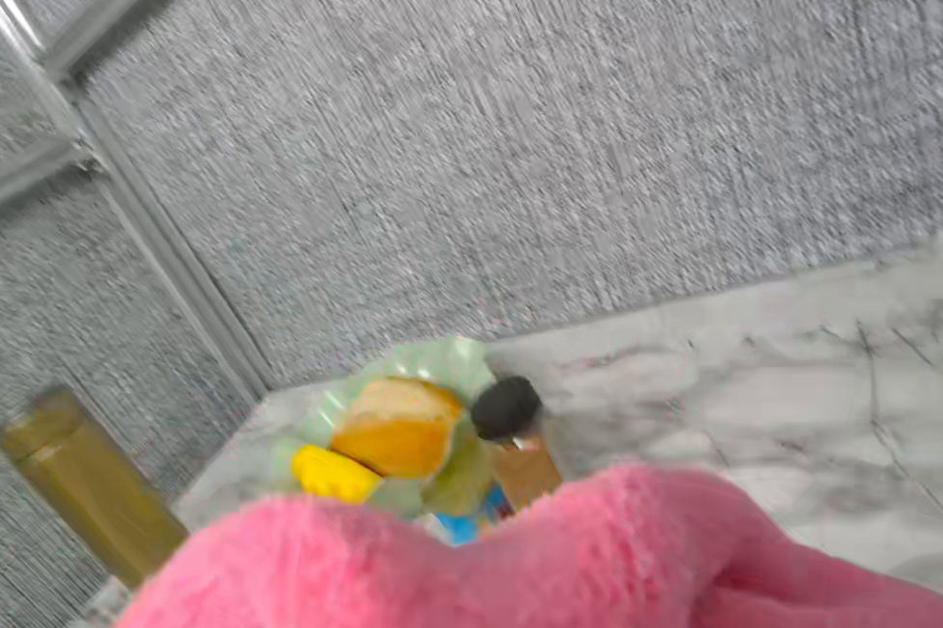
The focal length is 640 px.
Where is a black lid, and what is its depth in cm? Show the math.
Position in the image: (508, 403)
Edges: (476, 431), (534, 388)
Apparent span = sqrt((534 - 476)^2 + (431 - 388)^2) = 72 px
Actual span ≈ 4.2 cm
Distance = focal length * actual span / apparent span = 640 * 4.2 / 72 = 37.3 cm
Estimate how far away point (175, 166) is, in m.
0.821
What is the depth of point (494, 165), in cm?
62.4
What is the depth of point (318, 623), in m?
0.058
